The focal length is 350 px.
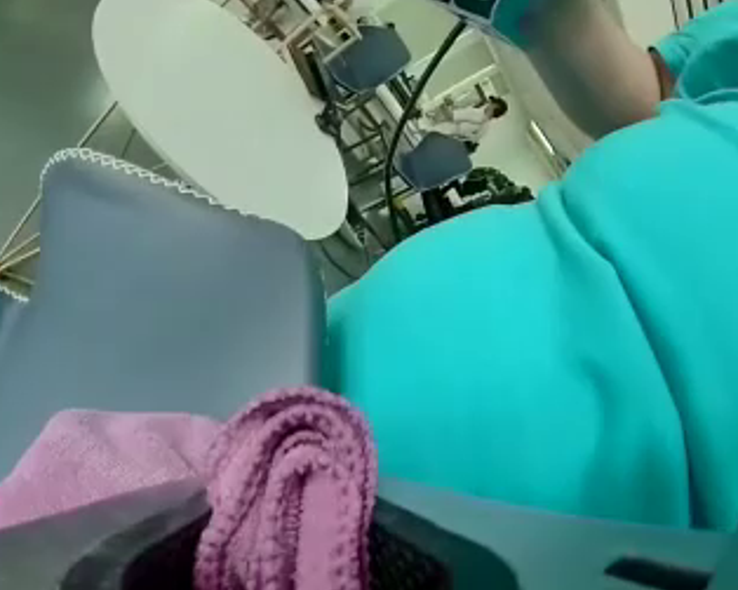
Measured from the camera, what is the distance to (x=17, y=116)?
2.195ft

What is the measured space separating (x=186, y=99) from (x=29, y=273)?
69.1 cm

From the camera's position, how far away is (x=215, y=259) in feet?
0.567

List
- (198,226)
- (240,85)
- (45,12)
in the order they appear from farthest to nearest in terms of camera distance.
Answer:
(45,12) > (240,85) > (198,226)

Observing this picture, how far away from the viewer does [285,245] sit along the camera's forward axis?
16.8cm

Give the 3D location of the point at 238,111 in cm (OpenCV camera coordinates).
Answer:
(-17.6, -26.7, 45.1)

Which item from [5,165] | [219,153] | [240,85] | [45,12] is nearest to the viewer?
[219,153]

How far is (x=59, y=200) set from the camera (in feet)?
0.669

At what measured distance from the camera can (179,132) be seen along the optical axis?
334 mm

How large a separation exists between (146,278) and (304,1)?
9.174 feet

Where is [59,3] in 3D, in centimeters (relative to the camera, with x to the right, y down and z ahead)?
(-121.5, -129.5, 87.5)

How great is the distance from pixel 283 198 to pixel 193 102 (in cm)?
17.4

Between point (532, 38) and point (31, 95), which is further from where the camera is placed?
point (31, 95)

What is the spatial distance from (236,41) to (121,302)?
585 mm

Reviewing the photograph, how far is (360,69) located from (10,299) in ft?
7.763

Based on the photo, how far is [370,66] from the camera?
83.51 inches

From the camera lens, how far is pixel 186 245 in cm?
17.9

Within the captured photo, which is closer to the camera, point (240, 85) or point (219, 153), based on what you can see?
point (219, 153)

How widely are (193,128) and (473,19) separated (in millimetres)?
312

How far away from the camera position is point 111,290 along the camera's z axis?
186 millimetres

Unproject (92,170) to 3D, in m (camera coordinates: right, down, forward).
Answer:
(-0.192, -0.093, 0.195)

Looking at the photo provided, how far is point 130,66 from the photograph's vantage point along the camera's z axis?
297mm
